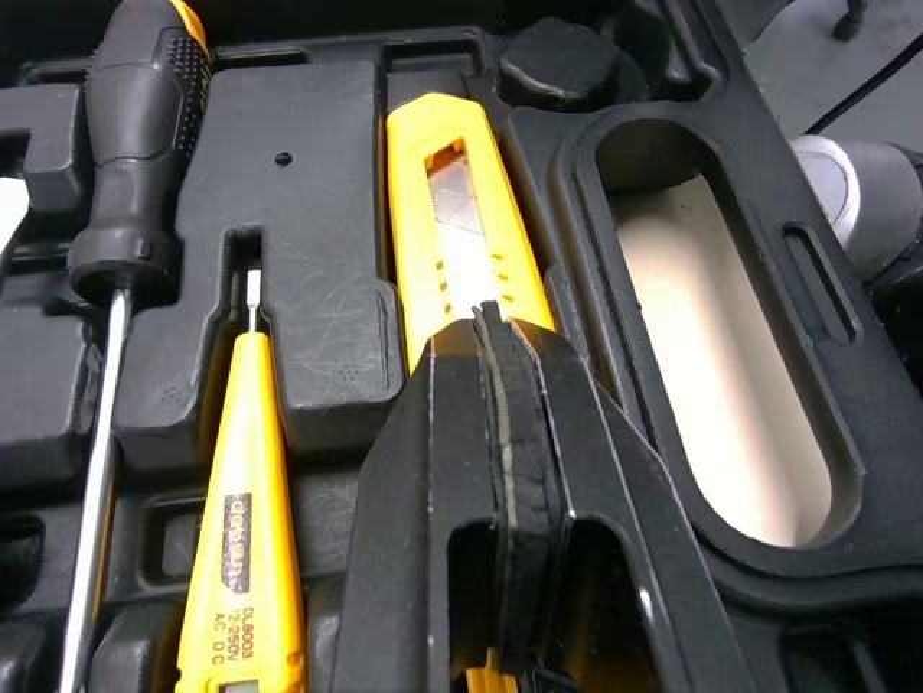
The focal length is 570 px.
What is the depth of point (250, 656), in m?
0.075
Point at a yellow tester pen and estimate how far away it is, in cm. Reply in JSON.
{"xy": [463, 251], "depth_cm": 11.1}
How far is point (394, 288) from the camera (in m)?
0.106
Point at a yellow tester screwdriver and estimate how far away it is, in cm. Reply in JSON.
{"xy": [241, 643], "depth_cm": 7.6}
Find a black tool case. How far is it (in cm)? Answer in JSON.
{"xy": [283, 140], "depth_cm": 12.6}
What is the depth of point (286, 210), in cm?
11.5
